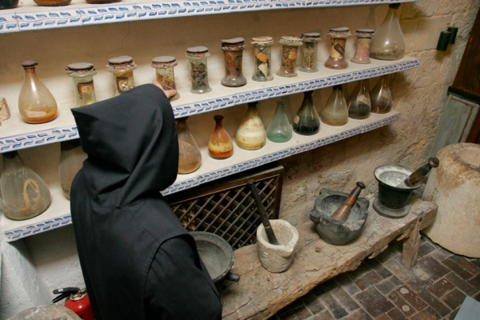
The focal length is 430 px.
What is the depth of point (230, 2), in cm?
145.8
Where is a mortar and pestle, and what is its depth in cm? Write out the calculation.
Location: (274, 238)
Endpoints: (254, 180), (285, 270)
Apparent size = √((285 - 254)² + (270 - 180)²) = 95 px
True size ≈ 40.8 cm
Depth = focal length · true size / apparent size = 430 · 40.8 / 95 = 184.7 cm
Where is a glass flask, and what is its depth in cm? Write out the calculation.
Location: (35, 98)
Endpoints: (26, 60), (42, 122)
Apparent size = √((42 - 26)² + (122 - 60)²) = 64 px
True size ≈ 20.7 cm
Depth = focal length · true size / apparent size = 430 · 20.7 / 64 = 139.1 cm
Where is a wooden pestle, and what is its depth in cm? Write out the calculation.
Location: (348, 203)
Endpoints: (337, 219), (362, 182)
Apparent size = √((362 - 337)² + (219 - 182)²) = 45 px
True size ≈ 20.6 cm
Depth = focal length · true size / apparent size = 430 · 20.6 / 45 = 196.8 cm
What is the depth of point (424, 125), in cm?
265.1
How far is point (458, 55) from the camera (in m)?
2.468
